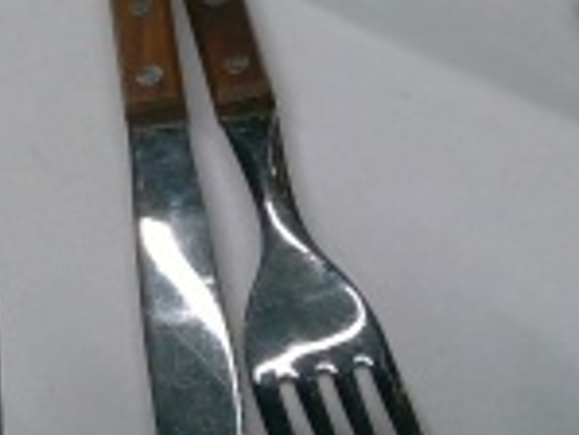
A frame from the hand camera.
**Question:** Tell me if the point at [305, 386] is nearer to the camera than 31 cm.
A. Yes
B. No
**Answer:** A

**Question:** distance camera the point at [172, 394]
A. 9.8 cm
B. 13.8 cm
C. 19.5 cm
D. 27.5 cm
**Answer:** B

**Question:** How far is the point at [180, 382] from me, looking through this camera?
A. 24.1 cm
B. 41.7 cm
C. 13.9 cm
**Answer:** C

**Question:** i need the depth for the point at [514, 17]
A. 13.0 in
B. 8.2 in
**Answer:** B

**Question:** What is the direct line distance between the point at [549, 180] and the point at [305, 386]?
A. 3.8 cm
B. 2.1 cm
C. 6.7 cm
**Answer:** C

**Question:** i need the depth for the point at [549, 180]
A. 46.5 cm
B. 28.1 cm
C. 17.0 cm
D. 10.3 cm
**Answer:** C

